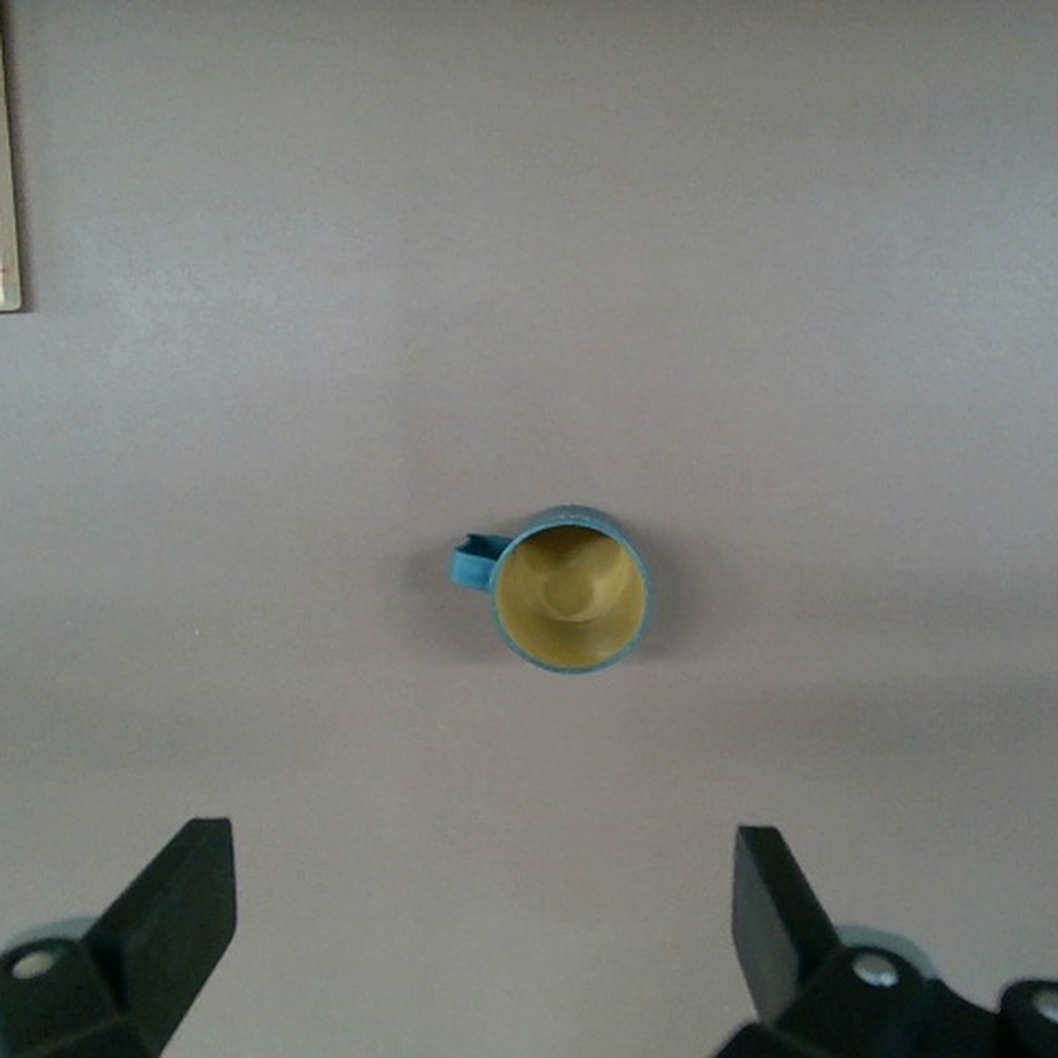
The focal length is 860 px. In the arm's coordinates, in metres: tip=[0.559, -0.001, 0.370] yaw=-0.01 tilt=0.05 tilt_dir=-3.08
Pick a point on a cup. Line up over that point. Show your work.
Cup: at (569, 583)
Where the gripper would land: (551, 558)
Offset right in the image ≈ 0.010 m
Offset up in the image ≈ -0.016 m
Image right, in the arm's axes = (cos(yaw), sin(yaw)) = (cos(-0.01), sin(-0.01)) = (1.000, -0.010)
Image up, in the arm's axes = (-sin(yaw), cos(yaw)) = (0.010, 1.000)
Move = offset right × image right + offset up × image up = 0.010 × (1.000, -0.010) + (-0.016) × (0.010, 1.000) = (0.010, -0.016) m
New position = tip + move = (0.559, -0.001) + (0.010, -0.016) = (0.569, -0.017) m
Length of the move = √(0.010² + (-0.016)²) = 0.019 m
Lined up before moving (within 0.02 m)? 0.019 < 0.02, so yes
